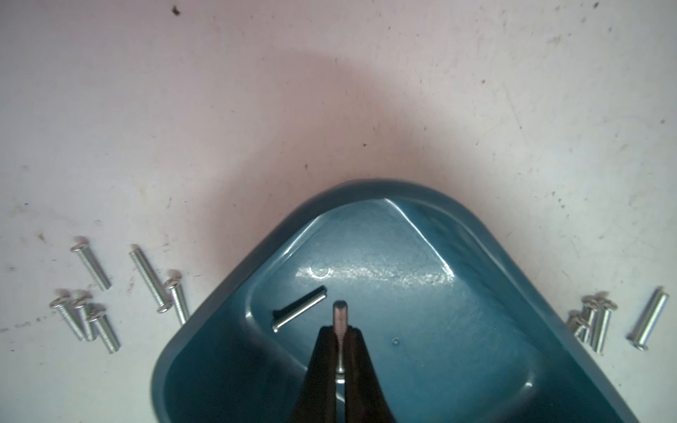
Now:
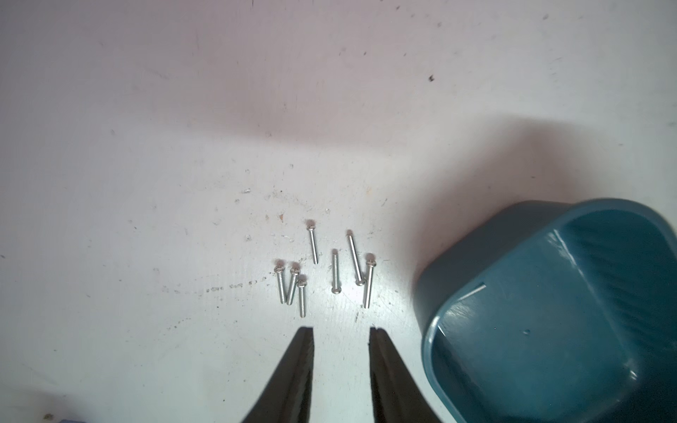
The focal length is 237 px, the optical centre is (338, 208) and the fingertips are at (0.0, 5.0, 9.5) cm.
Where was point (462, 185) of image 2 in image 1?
[267, 168]
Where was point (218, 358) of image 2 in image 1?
[40, 403]
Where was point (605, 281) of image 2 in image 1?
[477, 276]
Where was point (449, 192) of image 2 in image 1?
[253, 180]
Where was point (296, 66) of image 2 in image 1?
out of view
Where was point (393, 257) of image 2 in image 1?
[204, 271]
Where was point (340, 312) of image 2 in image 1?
[161, 341]
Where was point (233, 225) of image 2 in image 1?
out of view
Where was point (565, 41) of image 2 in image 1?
out of view
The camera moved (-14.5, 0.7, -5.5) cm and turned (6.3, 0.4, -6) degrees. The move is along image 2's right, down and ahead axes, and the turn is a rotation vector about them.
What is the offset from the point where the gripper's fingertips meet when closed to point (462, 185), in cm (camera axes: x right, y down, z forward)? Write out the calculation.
In image 1: (267, 168)
Lens distortion: small
With the camera's turn undone = (267, 168) rotated by (-6.3, -0.4, 6) degrees = (269, 187)
Parallax in x = 269 − 462 = -193 px
Pixels from centre = 269 − 338 = -69 px
Depth = (focal length × move right − pixels from centre × move ahead) / parallax = (237 × (-14.5) − (-69) × (-5.5)) / (-193) = (-3436.5 − 379.5) / (-193) = -3816 / (-193) = 19.8 cm
Right of the camera = (x − centre x) × depth / focal length = (462 − 338) × 19.8 / 237 = 10.4 cm
Down from the camera = (y − centre y) × depth / focal length = (185 − 208) × 19.8 / 237 = -1.9 cm
From the fingertips = (right, down, depth) − fingertips = (10.4, -1.9, 19.8) − (0.0, 5.0, 9.5) = (10.4, -6.9, 10.3) cm
Is that point where the fingertips would close? no
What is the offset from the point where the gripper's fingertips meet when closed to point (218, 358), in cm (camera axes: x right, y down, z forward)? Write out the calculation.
In image 1: (40, 403)
Lens distortion: small
With the camera's turn undone = (40, 403) rotated by (-6.3, -0.4, 6) degrees = (-16, 416)
Parallax in x = -16 − 218 = -234 px
Pixels from centre = -16 − 338 = -354 px
Depth = (focal length × move right − pixels from centre × move ahead) / parallax = (237 × (-14.5) − (-354) × (-5.5)) / (-234) = (-3436.5 − 1947) / (-234) = -5383.5 / (-234) = 23.0 cm
Right of the camera ≈ -11.8 cm
Down from the camera ≈ 13.7 cm
From the fingertips = (right, down, depth) − fingertips = (-11.8, 13.7, 23.0) − (0.0, 5.0, 9.5) = (-11.8, 8.7, 13.5) cm
Is that point where the fingertips would close? no
